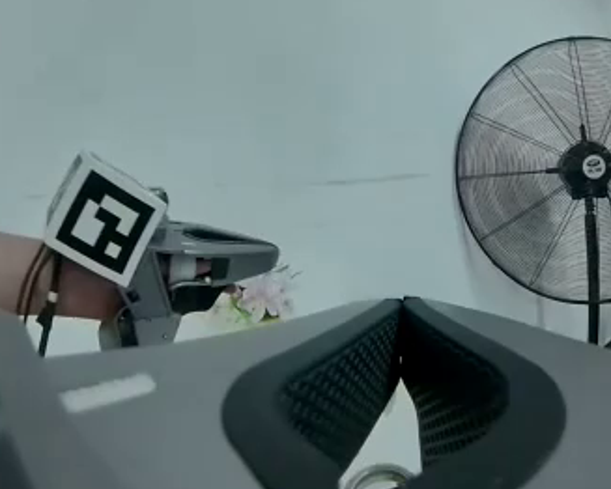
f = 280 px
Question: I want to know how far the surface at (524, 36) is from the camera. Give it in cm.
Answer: Measured from the camera, the surface at (524, 36) is 68.2 cm away.

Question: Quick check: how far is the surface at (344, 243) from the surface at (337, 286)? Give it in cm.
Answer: The surface at (337, 286) lies at a distance from the surface at (344, 243) of about 10.6 cm.

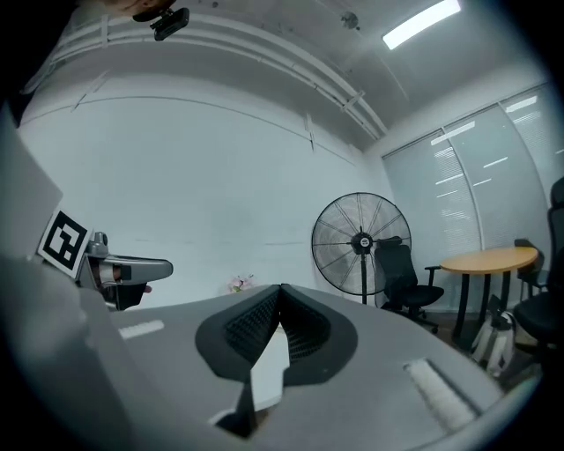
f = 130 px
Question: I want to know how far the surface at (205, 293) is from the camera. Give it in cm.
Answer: Measured from the camera, the surface at (205, 293) is 58.8 cm away.

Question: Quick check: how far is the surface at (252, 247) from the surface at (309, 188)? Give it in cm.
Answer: The surface at (309, 188) lies at a distance from the surface at (252, 247) of about 70.0 cm.

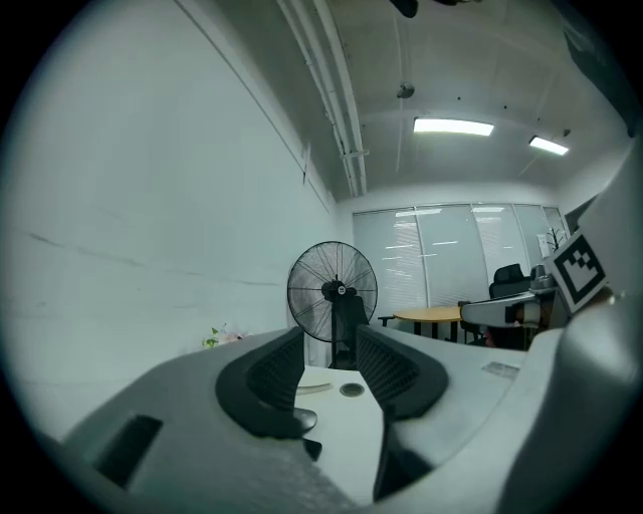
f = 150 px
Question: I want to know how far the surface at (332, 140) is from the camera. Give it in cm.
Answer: Measured from the camera, the surface at (332, 140) is 250.4 cm away.

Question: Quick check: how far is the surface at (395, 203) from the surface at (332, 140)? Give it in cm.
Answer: The surface at (332, 140) lies at a distance from the surface at (395, 203) of about 170.7 cm.

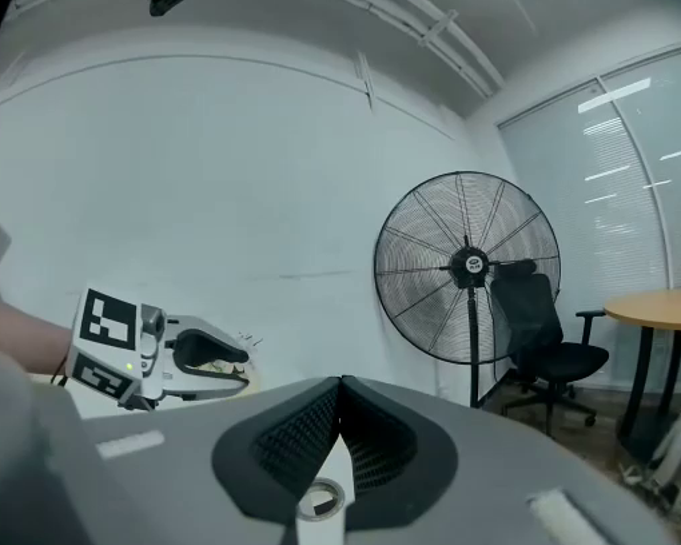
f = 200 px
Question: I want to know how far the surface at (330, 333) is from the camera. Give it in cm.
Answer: Measured from the camera, the surface at (330, 333) is 70.6 cm away.

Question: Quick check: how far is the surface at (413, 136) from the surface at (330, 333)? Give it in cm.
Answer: The surface at (330, 333) lies at a distance from the surface at (413, 136) of about 126.7 cm.

